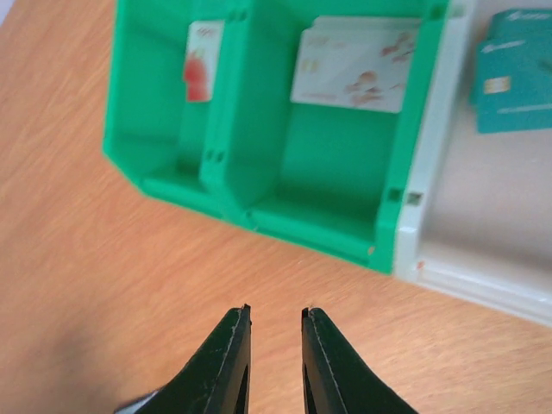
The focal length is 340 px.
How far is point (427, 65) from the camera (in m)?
0.16
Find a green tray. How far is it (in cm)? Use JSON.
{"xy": [311, 176], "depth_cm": 27.3}
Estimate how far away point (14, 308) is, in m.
0.54
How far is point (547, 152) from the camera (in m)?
0.20
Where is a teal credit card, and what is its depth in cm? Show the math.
Pixel: (514, 65)
Edges: (514, 37), (514, 130)
Span in pixels = 130 - 37 = 93 px
Actual span ~ 5.2 cm
Depth = focal length * actual span / span in pixels = 340 * 5.2 / 93 = 19.0 cm
